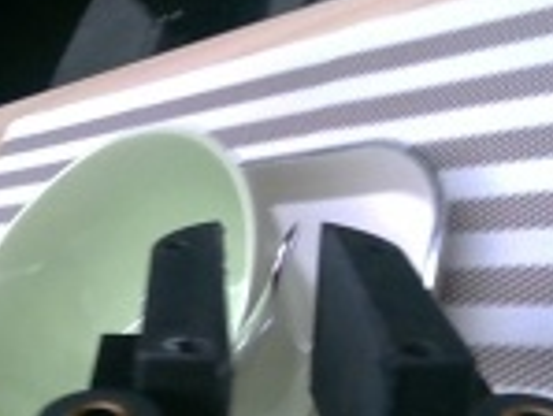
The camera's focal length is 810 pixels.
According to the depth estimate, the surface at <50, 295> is 26 cm from the camera.
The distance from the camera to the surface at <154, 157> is 24 cm.
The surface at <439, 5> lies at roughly 29 cm from the camera.
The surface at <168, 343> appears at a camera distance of 8 cm.
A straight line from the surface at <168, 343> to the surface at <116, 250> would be 19 cm long.
